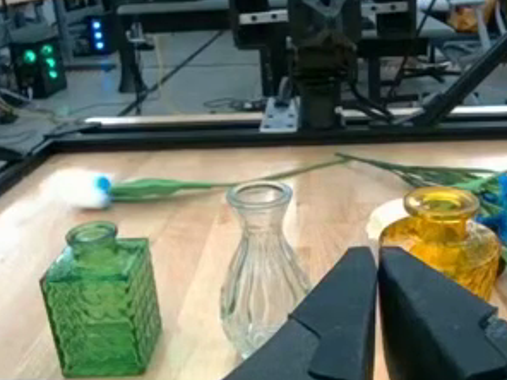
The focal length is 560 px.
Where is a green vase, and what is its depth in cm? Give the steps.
Location: (98, 281)
Edge pixels: (87, 223), (113, 375)
Apparent span = sqrt((113 - 87)^2 + (375 - 223)^2) = 154 px
Real span ≈ 9.3 cm
Distance from the camera = focal length * real span / apparent span = 560 * 9.3 / 154 = 33.8 cm
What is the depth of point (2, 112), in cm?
386.5
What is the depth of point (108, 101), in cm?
435.4
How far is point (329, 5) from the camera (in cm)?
53.2
